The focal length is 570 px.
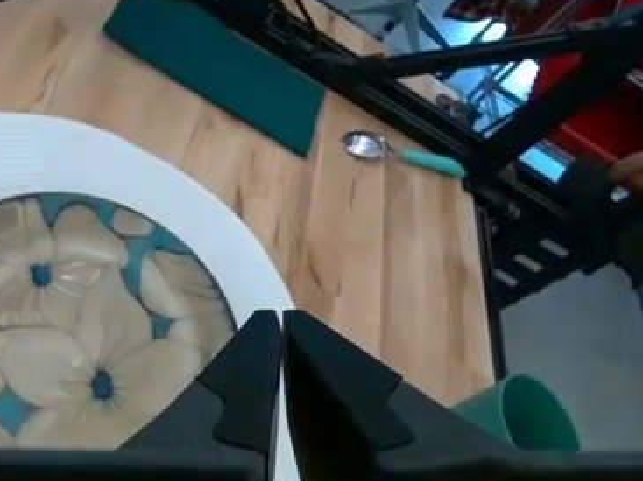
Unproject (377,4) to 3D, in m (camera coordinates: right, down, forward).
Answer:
(0.271, -1.188, 2.919)

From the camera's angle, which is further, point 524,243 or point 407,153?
point 524,243

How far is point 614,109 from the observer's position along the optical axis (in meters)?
2.341

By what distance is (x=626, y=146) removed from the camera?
2253mm

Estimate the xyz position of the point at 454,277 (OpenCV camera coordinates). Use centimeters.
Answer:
(14.1, 4.0, 64.6)

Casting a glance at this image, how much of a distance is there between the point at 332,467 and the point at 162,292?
0.338 m

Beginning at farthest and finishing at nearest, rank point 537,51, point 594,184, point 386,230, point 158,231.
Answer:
1. point 594,184
2. point 537,51
3. point 386,230
4. point 158,231

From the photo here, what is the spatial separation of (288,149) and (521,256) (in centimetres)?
46.6

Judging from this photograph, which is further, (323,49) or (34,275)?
(323,49)

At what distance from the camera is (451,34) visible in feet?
9.792

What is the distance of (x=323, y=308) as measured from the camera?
0.501m

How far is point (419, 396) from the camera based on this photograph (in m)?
0.074

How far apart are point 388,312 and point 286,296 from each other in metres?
0.118

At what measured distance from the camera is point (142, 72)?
52.4cm

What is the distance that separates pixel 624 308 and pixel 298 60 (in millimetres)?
2865

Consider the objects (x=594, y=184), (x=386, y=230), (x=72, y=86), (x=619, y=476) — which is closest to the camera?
(x=619, y=476)

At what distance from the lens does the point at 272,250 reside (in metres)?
0.501

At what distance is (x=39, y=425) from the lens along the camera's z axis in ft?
0.981

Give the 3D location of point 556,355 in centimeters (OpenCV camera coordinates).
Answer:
(92.4, 46.3, 243.8)

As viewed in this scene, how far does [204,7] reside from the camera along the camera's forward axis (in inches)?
24.97

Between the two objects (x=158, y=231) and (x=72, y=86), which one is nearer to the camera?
(x=158, y=231)

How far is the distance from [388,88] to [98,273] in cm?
50.4

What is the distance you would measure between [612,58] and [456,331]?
0.352 metres
